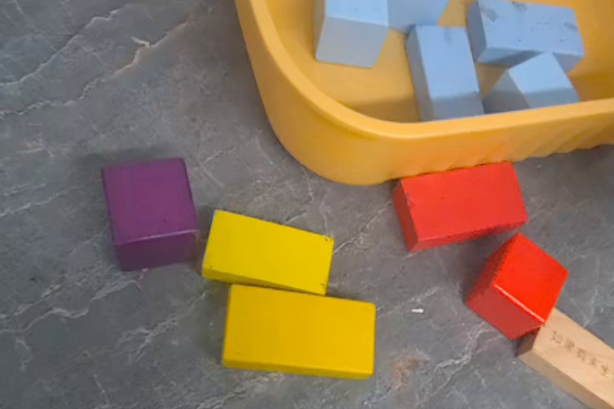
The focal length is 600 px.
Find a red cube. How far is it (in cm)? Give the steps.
Pixel: (521, 281)
Endpoints: (491, 323), (546, 252)
Size in the image = √((546 − 491)² + (323 − 252)²) = 90 px
Real size ≈ 3.8 cm
Depth = focal length × real size / size in the image = 600 × 3.8 / 90 = 25.3 cm
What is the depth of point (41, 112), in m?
0.245
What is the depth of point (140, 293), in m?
0.237
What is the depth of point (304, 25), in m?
0.293
